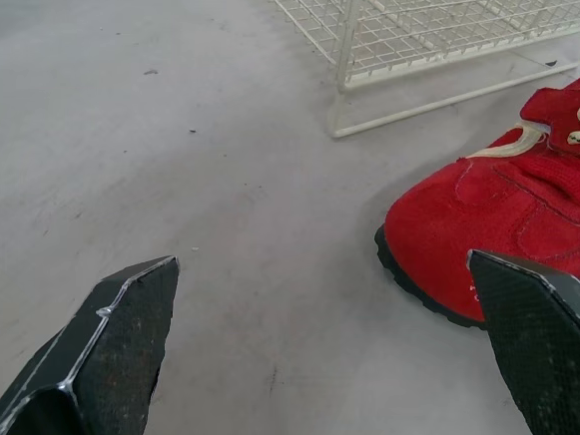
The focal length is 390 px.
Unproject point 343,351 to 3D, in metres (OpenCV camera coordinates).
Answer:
(0.021, 0.052, 0.152)

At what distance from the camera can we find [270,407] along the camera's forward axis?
13.8 cm

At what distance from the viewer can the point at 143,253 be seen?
17.1cm

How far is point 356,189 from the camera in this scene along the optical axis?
20.3 centimetres

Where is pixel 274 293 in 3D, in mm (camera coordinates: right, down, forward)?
(-7, 32, 164)

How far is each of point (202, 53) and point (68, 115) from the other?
0.10 m

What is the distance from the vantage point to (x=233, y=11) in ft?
0.98

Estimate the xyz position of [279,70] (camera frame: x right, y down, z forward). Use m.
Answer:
(-0.008, -0.097, 0.259)

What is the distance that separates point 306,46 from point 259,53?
0.04 metres

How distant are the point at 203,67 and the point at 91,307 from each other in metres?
0.22

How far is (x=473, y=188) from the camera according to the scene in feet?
0.51

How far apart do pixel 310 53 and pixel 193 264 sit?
17.8 centimetres

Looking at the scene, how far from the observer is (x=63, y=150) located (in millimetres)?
205

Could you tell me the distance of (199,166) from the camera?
0.671 feet

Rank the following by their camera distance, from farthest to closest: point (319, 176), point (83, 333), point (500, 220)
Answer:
point (319, 176) > point (500, 220) > point (83, 333)

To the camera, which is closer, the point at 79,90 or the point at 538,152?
the point at 538,152

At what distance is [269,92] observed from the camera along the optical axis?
24.4cm

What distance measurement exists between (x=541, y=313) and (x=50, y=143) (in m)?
0.23

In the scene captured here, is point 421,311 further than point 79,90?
No

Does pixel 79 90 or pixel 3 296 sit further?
pixel 79 90

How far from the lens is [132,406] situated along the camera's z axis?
0.232 feet

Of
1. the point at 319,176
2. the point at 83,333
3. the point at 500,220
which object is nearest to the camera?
the point at 83,333
